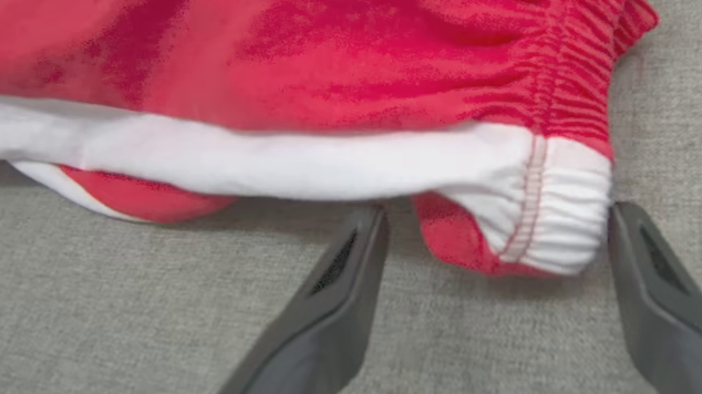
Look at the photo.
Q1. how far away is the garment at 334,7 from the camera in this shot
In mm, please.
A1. 115 millimeters.

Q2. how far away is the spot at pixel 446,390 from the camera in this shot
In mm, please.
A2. 107 millimeters.

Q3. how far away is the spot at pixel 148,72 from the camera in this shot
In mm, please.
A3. 158 millimeters.

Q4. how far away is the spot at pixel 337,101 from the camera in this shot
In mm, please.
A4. 112 millimeters.

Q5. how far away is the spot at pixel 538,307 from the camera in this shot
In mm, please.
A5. 105 millimeters.

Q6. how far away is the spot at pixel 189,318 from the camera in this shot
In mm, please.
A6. 149 millimeters.

